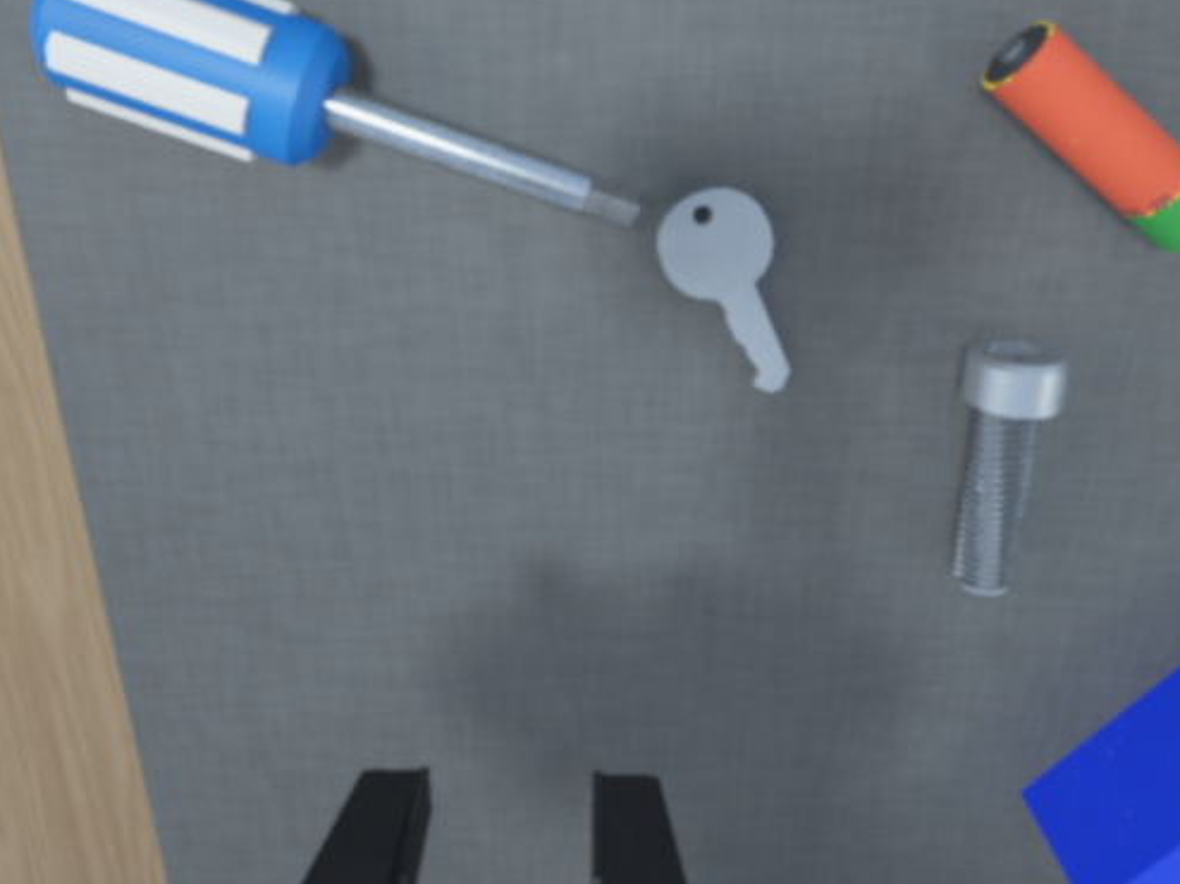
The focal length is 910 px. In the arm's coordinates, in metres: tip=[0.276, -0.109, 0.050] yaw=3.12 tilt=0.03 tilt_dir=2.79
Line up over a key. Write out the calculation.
Key: at (724, 268)
Going straight down, the gripper lands at: (536, 453)
Error right in the picture ≈ 0.037 m
Error up in the picture ≈ 0.044 m
Picture right, in the arm's axes = (cos(yaw), sin(yaw)) = (cos(3.12), sin(3.12)) = (-1.000, 0.022)
Picture up, in the arm's axes = (-sin(yaw), cos(yaw)) = (-0.022, -1.000)
Move = error right * picture right + error up * picture up = 0.037 * (-1.000, 0.022) + 0.044 * (-0.022, -1.000) = (-0.038, -0.043) m
Target = tip + move = (0.276, -0.109) + (-0.038, -0.043) = (0.238, -0.152) m
Distance to move = sqrt((-0.038)^2 + (-0.043)^2) = 0.057 m
Lined up already (within 0.02 m)? 0.057 >= 0.02, so no
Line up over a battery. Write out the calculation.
Battery: at (1107, 139)
Going straight down, the gripper lands at: (536, 453)
Error right in the picture ≈ 0.100 m
Error up in the picture ≈ 0.071 m
Picture right, in the arm's axes = (cos(yaw), sin(yaw)) = (cos(3.12), sin(3.12)) = (-1.000, 0.022)
Picture up, in the arm's axes = (-sin(yaw), cos(yaw)) = (-0.022, -1.000)
Move = error right * picture right + error up * picture up = 0.100 * (-1.000, 0.022) + 0.071 * (-0.022, -1.000) = (-0.102, -0.069) m
Target = tip + move = (0.276, -0.109) + (-0.102, -0.069) = (0.174, -0.178) m
Distance to move = sqrt((-0.102)^2 + (-0.069)^2) = 0.123 m
Lined up already (within 0.02 m)? 0.123 >= 0.02, so no
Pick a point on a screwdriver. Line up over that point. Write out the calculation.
Screwdriver: at (256, 77)
Going straight down, the gripper lands at: (536, 453)
Error right in the picture ≈ -0.043 m
Error up in the picture ≈ 0.081 m
Picture right, in the arm's axes = (cos(yaw), sin(yaw)) = (cos(3.12), sin(3.12)) = (-1.000, 0.022)
Picture up, in the arm's axes = (-sin(yaw), cos(yaw)) = (-0.022, -1.000)
Move = error right * picture right + error up * picture up = -0.043 * (-1.000, 0.022) + 0.081 * (-0.022, -1.000) = (0.041, -0.082) m
Target = tip + move = (0.276, -0.109) + (0.041, -0.082) = (0.317, -0.191) m
Distance to move = sqrt(0.041^2 + (-0.082)^2) = 0.092 m
Lined up already (within 0.02 m)? 0.092 >= 0.02, so no
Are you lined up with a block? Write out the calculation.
Block: at (1162, 806)
Going straight down, the gripper lands at: (536, 453)
Error right in the picture ≈ 0.140 m
Error up in the picture ≈ -0.075 m
Picture right, in the arm's axes = (cos(yaw), sin(yaw)) = (cos(3.12), sin(3.12)) = (-1.000, 0.022)
Picture up, in the arm's axes = (-sin(yaw), cos(yaw)) = (-0.022, -1.000)
Move = error right * picture right + error up * picture up = 0.140 * (-1.000, 0.022) + (-0.075) * (-0.022, -1.000) = (-0.138, 0.078) m
Target = tip + move = (0.276, -0.109) + (-0.138, 0.078) = (0.138, -0.031) m
Distance to move = sqrt((-0.138)^2 + 0.078^2) = 0.159 m
Lined up (within 0.02 m)? 0.159 >= 0.02, so no
